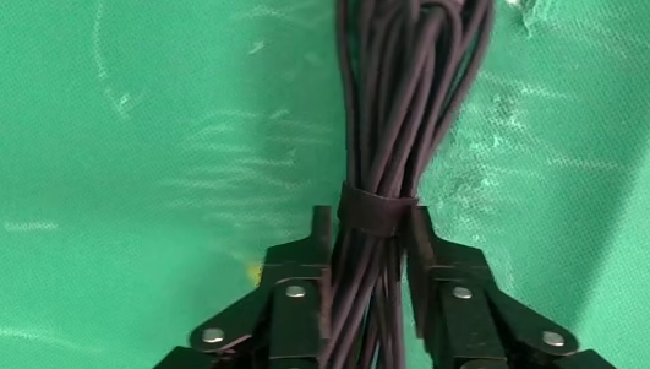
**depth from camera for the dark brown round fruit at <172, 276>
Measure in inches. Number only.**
dark brown round fruit not found

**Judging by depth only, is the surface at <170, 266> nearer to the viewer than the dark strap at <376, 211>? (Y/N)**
N

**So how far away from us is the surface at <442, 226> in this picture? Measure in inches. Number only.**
7

